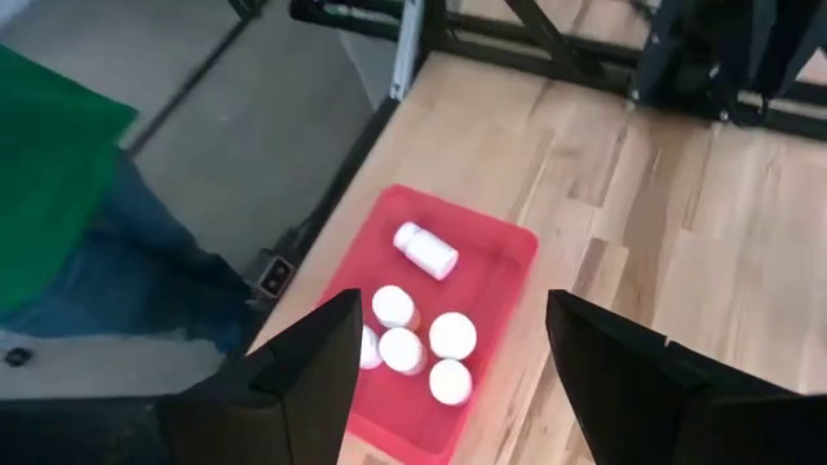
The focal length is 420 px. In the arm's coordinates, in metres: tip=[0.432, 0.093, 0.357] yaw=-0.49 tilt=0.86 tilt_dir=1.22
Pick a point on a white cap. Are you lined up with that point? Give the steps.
White cap: at (449, 380)
Going straight down, the gripper lands at: (488, 418)
Offset right in the image ≈ -0.033 m
Offset up in the image ≈ 0.028 m
Image right, in the arm's axes = (cos(yaw), sin(yaw)) = (cos(-0.49), sin(-0.49)) = (0.882, -0.471)
Image up, in the arm's axes = (-sin(yaw), cos(yaw)) = (0.471, 0.882)
Move = offset right × image right + offset up × image up = -0.033 × (0.882, -0.471) + 0.028 × (0.471, 0.882) = (-0.016, 0.040) m
New position = tip + move = (0.432, 0.093) + (-0.016, 0.040) = (0.416, 0.133) m
Length of the move = √((-0.016)² + 0.040²) = 0.043 m
Lined up (within 0.02 m)? 0.043 ≥ 0.02, so no
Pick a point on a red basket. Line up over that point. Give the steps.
Red basket: at (401, 420)
Going straight down, the gripper lands at: (488, 418)
Offset right in the image ≈ -0.091 m
Offset up in the image ≈ -0.001 m
Image right, in the arm's axes = (cos(yaw), sin(yaw)) = (cos(-0.49), sin(-0.49)) = (0.882, -0.471)
Image up, in the arm's axes = (-sin(yaw), cos(yaw)) = (0.471, 0.882)
Move = offset right × image right + offset up × image up = -0.091 × (0.882, -0.471) + (-0.001) × (0.471, 0.882) = (-0.081, 0.042) m
New position = tip + move = (0.432, 0.093) + (-0.081, 0.042) = (0.351, 0.135) m
Length of the move = √((-0.081)² + 0.042²) = 0.091 m
Lined up before moving (within 0.02 m)? 0.091 ≥ 0.02, so no
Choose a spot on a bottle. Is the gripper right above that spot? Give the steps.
Bottle: at (423, 247)
Going straight down, the gripper lands at: (488, 418)
Offset right in the image ≈ -0.061 m
Offset up in the image ≈ 0.177 m
Image right, in the arm's axes = (cos(yaw), sin(yaw)) = (cos(-0.49), sin(-0.49)) = (0.882, -0.471)
Image up, in the arm's axes = (-sin(yaw), cos(yaw)) = (0.471, 0.882)
Move = offset right × image right + offset up × image up = -0.061 × (0.882, -0.471) + 0.177 × (0.471, 0.882) = (0.030, 0.185) m
New position = tip + move = (0.432, 0.093) + (0.030, 0.185) = (0.462, 0.278) m
Length of the move = √(0.030² + 0.185²) = 0.187 m
Lined up (within 0.02 m)? 0.187 ≥ 0.02, so no
